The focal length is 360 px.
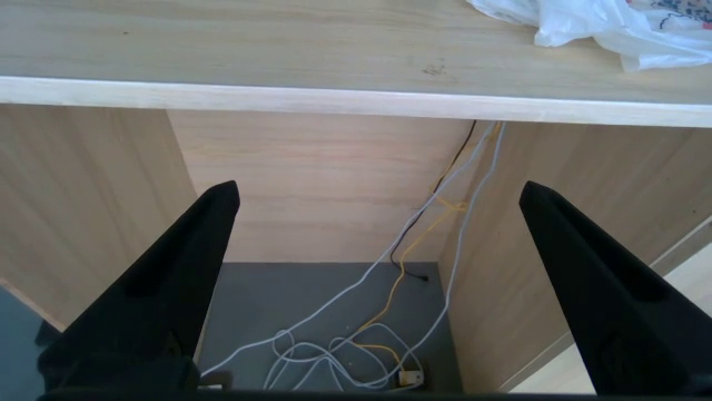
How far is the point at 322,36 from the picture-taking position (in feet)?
0.94

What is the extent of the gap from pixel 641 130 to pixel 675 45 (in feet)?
0.90

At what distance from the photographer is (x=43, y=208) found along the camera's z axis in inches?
19.05

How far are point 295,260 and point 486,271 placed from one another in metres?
0.65

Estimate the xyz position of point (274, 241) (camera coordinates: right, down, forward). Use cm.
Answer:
(-26.0, 10.7, 119.6)

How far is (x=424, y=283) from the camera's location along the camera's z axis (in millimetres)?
1252

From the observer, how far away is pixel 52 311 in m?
0.51

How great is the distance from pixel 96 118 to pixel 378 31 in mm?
521

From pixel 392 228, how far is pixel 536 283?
516mm

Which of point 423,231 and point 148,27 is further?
point 423,231

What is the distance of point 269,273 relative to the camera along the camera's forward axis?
49.50 inches

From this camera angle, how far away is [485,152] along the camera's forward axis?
0.91 m

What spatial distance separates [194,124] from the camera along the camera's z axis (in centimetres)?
85.5

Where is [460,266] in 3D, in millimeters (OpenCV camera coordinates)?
(318, 175, 1094)

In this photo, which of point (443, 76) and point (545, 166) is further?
point (545, 166)

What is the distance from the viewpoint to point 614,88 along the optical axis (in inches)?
10.09

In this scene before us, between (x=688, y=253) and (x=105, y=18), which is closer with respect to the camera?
(x=105, y=18)

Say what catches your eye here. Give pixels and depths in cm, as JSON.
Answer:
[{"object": "crumpled translucent white plastic bag", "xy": [606, 27], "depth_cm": 27.4}, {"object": "pale wooden counter", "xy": [223, 45], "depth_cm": 26.1}, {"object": "grey floor", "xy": [288, 292], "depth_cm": 122.0}]
